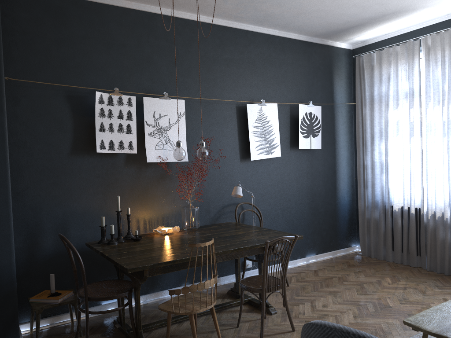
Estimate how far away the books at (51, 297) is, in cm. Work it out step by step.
Edges: (29, 300), (72, 291)
Physical size ≈ 37.3 cm
Size in pixels = √((72 - 29)² + (300 - 291)²) = 44 px
Focal length ≈ 390 px
Depth = focal length × physical size / size in pixels = 390 × 37.3 / 44 = 330.6 cm
